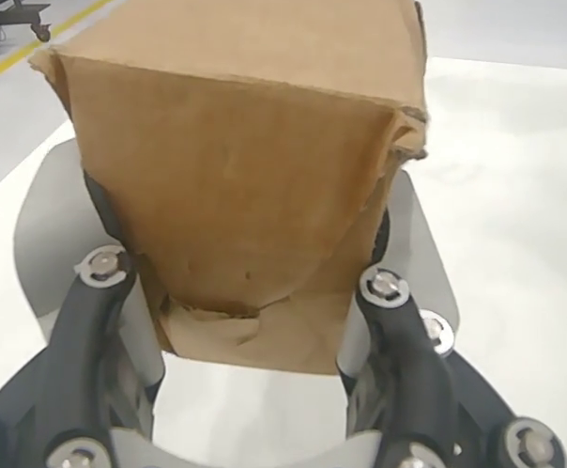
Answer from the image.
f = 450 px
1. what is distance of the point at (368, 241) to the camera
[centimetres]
Approximately 9.9cm.
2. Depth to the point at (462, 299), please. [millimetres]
The point at (462, 299) sits about 309mm away.
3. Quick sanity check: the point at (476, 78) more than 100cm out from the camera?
No.
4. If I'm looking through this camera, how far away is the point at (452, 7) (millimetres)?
2219mm from the camera.
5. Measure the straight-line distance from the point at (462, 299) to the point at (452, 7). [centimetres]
Roughly 237.3cm.
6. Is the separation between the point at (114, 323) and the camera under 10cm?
Yes.
